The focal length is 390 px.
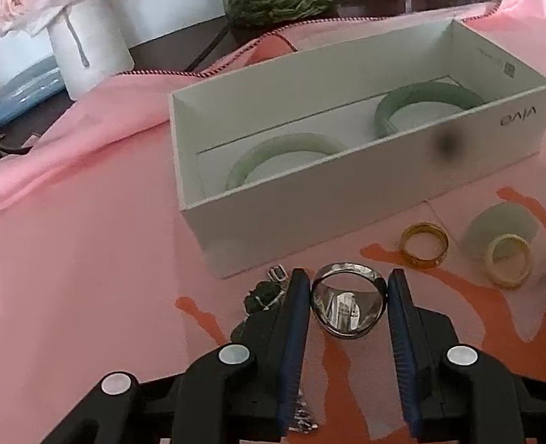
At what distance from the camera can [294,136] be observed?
0.706 ft

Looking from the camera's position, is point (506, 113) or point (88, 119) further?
point (88, 119)

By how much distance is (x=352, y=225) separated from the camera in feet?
0.567

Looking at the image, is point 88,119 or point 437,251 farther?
point 88,119

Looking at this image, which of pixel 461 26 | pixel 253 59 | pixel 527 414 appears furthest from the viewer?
pixel 253 59

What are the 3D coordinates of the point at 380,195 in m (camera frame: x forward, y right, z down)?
(0.164, 0.046, -0.011)

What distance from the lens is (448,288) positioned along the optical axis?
14.7cm

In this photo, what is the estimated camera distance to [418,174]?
0.161 m

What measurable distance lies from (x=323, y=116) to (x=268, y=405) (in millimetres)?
191

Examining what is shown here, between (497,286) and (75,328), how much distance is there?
19.5 centimetres

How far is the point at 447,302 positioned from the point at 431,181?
5.7cm

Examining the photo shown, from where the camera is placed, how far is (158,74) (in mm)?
255

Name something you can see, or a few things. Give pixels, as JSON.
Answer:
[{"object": "silver ring", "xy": [349, 308]}]

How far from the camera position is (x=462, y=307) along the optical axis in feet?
0.460

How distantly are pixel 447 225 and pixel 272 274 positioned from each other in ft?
0.268

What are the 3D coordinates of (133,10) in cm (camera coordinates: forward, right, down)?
(38.2, -17.1, -23.2)

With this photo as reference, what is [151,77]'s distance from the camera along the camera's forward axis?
255mm

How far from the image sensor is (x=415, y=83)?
22.3 centimetres
